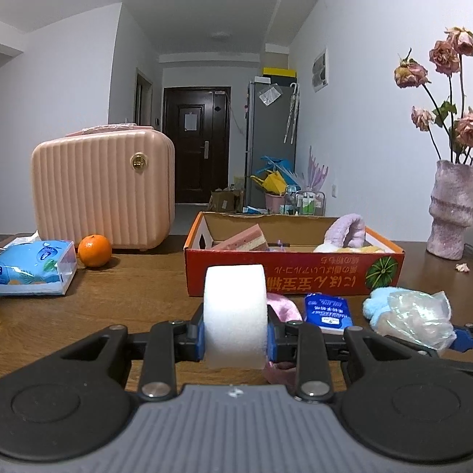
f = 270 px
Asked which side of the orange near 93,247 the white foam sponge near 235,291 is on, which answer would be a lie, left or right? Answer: Left
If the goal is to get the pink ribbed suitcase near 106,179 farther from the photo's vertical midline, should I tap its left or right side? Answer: Right
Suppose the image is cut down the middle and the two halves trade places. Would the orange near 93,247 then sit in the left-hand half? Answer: No
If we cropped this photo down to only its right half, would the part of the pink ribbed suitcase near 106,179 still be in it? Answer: No
